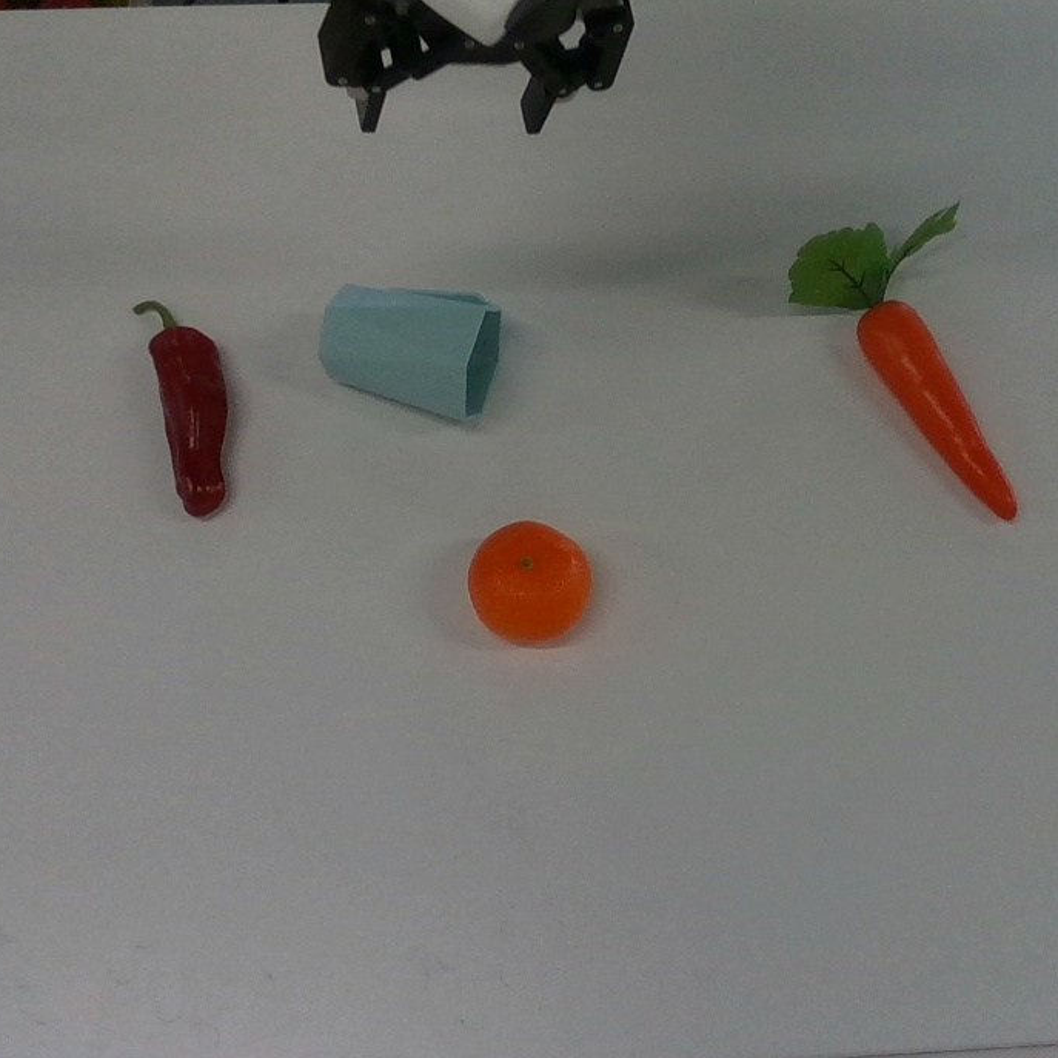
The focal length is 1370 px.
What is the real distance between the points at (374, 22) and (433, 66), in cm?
4.3
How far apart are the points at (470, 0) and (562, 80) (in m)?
0.179
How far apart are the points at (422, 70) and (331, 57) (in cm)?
4.6
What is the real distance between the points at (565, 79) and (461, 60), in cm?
6.9
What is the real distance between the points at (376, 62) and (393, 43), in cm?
1.5
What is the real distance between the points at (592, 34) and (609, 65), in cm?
2.5
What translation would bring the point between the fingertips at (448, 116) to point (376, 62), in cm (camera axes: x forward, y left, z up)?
-6.1, 3.1, 1.0
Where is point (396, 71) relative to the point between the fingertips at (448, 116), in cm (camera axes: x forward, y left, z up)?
-6.8, 2.0, 0.3
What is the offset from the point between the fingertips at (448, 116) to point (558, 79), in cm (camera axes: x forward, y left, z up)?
-3.6, -6.1, 0.9
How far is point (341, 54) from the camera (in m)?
0.663
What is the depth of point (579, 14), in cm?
68.0
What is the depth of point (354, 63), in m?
0.672
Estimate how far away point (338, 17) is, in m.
0.663
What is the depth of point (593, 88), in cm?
72.9
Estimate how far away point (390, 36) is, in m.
0.685
